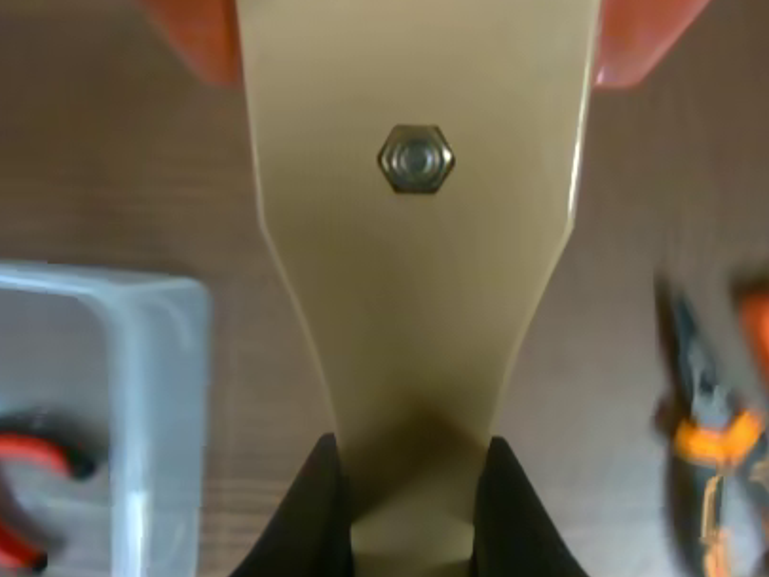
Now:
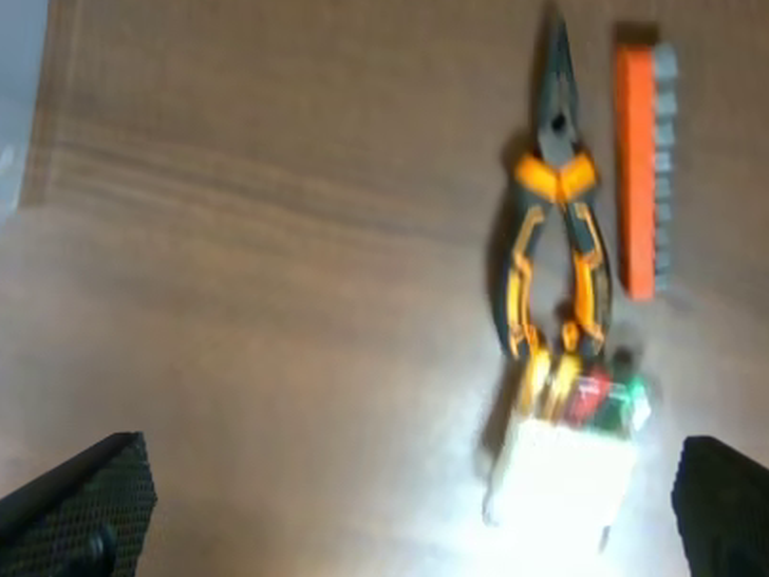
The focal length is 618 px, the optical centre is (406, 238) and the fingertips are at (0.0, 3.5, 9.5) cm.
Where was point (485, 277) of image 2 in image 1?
[674, 552]
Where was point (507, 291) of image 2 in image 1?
[704, 564]
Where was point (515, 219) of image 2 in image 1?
[692, 494]
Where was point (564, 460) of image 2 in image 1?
out of view
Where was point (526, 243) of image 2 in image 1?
[711, 518]
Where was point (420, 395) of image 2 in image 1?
out of view
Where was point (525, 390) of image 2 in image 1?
out of view
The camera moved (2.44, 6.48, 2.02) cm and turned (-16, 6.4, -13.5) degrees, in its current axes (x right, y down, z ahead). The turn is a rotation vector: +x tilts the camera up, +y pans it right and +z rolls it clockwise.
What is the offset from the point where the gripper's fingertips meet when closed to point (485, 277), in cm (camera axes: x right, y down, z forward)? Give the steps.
Match in image 1: (674, 552)
Lens distortion: small
Corrected for the turn = (674, 552) rotated by (16, -6.4, 13.5) degrees = (523, 390)
Shift in y = 390 - 277 = 113 px
Pixels from centre = 390 - 238 = 152 px
Depth = (focal length * move down - pixels from centre * move ahead) / shift = (618 * 6.48 - 152 * 2.02) / 113 = (4004.64 - 307.04) / 113 = 3697.6 / 113 = 32.7 cm
Right of the camera = (x - centre x) * depth / focal length = (485 - 406) * 32.7 / 618 = 4.2 cm
Down from the camera = (y - centre y) * depth / focal length = (277 - 238) * 32.7 / 618 = 2.1 cm
Offset = (right, down, depth) - fingertips = (4.2, 2.1, 32.7) - (0.0, 3.5, 9.5) = (4.2, -1.4, 23.2) cm
Between the fingers? no
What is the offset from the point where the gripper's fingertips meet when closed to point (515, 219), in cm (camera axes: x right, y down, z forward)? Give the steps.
Match in image 1: (692, 494)
Lens distortion: small
Corrected for the turn = (692, 494) rotated by (16, -6.4, 13.5) degrees = (553, 348)
Shift in y = 348 - 219 = 129 px
Pixels from centre = 348 - 238 = 110 px
Depth = (focal length * move down - pixels from centre * move ahead) / shift = (618 * 6.48 - 110 * 2.02) / 129 = (4004.64 - 222.2) / 129 = 3782.44 / 129 = 29.3 cm
Right of the camera = (x - centre x) * depth / focal length = (515 - 406) * 29.3 / 618 = 5.2 cm
Down from the camera = (y - centre y) * depth / focal length = (219 - 238) * 29.3 / 618 = -0.9 cm
Offset = (right, down, depth) - fingertips = (5.2, -0.9, 29.3) - (0.0, 3.5, 9.5) = (5.2, -4.4, 19.8) cm
Between the fingers? no
